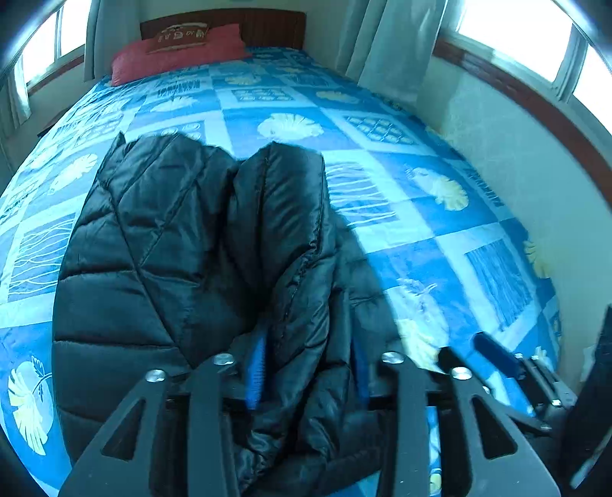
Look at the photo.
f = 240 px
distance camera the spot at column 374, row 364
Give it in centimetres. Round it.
approx. 7 cm
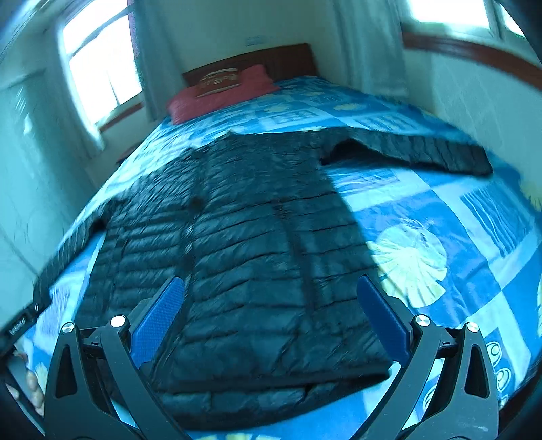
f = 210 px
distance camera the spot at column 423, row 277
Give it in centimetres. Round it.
approx. 20 cm
